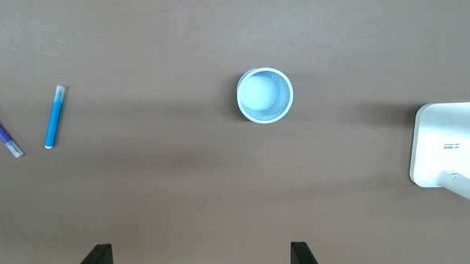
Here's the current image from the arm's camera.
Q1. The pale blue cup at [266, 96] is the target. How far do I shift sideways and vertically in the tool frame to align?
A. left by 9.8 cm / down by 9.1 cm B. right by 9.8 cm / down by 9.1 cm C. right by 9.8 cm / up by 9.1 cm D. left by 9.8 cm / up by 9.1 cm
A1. C.

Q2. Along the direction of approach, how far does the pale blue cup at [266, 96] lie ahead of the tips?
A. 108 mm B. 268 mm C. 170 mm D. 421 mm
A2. D.

